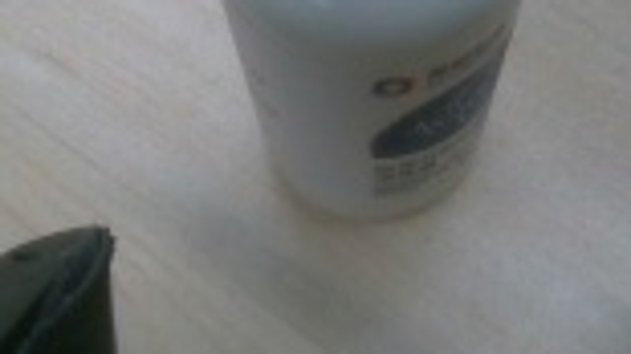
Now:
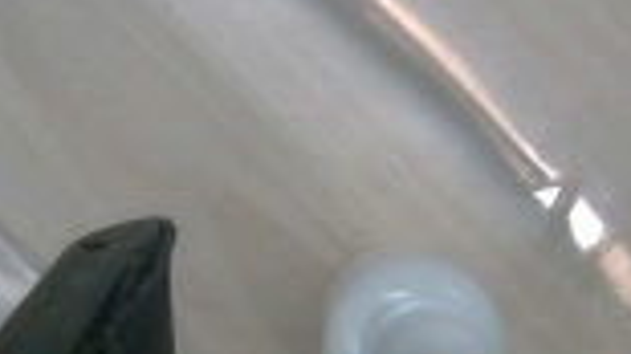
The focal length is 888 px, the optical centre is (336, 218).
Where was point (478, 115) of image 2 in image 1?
out of view
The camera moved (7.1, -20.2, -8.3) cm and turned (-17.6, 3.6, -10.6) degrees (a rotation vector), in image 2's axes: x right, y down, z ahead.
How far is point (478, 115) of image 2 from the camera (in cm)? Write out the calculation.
In image 1: out of view, so can't triangulate
Depth ≈ 20.0 cm
